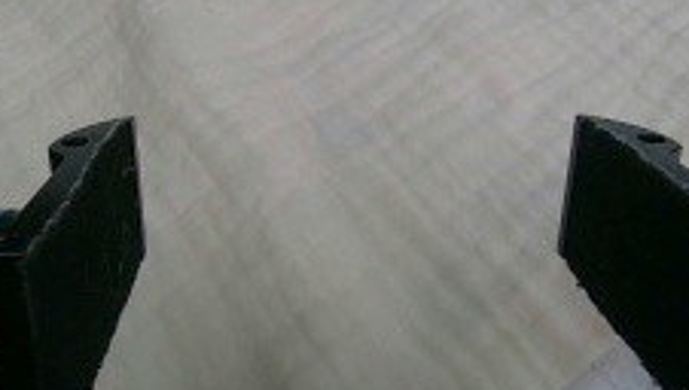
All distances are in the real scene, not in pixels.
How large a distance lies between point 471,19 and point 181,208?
0.091 meters

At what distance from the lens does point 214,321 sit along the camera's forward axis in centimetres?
13.9

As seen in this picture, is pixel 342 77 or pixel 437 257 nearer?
pixel 437 257

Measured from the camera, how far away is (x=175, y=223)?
0.150m

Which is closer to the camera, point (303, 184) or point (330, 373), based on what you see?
point (330, 373)

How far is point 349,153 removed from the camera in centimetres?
15.8

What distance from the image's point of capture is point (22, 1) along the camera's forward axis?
0.189 metres

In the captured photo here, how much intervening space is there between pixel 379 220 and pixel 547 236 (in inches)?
1.39

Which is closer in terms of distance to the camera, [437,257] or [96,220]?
[96,220]

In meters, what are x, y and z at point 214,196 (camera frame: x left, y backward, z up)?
(0.031, -0.154, 0.000)

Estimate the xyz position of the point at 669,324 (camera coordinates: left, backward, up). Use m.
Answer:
(-0.037, -0.082, -0.015)

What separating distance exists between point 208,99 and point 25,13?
2.74 inches

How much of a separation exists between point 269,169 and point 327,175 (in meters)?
0.014

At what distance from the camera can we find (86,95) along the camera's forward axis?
0.557ft

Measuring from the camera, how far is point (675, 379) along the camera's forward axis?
82 mm

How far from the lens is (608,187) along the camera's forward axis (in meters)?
0.093

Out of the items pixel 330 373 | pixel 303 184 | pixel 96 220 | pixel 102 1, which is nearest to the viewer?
pixel 96 220

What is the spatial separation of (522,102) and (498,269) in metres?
0.044

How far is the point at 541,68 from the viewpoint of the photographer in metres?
0.168

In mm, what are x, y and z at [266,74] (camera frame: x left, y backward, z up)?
(21, -171, 32)

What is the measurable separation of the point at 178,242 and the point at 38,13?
0.092 metres

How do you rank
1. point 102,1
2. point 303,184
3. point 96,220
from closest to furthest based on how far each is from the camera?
point 96,220 < point 303,184 < point 102,1

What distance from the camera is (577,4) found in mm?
177
